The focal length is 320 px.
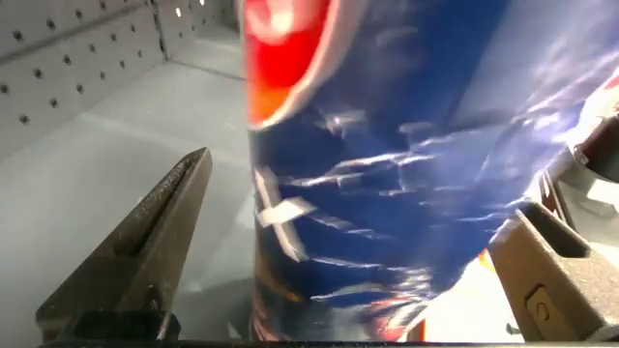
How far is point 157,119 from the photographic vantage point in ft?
0.953

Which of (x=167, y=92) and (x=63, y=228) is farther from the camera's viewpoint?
(x=167, y=92)

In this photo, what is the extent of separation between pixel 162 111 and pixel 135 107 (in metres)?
0.025

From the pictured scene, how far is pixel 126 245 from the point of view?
79mm

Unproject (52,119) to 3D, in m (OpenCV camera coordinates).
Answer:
(-0.209, -0.048, 0.255)

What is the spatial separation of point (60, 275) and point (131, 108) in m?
0.173

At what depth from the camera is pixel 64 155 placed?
0.787ft

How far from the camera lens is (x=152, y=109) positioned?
300 mm

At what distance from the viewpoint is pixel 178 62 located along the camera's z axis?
0.374 m

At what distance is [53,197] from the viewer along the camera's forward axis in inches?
8.34

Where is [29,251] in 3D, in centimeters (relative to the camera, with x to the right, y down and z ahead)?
(-16.3, 4.3, 18.2)

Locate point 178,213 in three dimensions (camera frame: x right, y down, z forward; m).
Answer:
(-0.038, 0.010, 0.093)

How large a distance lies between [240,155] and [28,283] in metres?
0.160

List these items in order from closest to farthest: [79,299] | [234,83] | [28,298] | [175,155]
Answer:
[79,299], [28,298], [175,155], [234,83]

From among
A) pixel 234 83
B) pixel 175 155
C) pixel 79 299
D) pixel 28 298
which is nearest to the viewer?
pixel 79 299

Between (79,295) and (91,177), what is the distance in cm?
19.9

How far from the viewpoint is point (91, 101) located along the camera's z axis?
0.286m

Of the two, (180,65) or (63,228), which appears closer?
(63,228)

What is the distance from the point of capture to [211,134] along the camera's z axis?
287 millimetres

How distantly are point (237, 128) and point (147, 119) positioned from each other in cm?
8.1

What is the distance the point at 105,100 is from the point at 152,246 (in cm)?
28.3

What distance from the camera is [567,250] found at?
81 mm

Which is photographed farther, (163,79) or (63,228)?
(163,79)
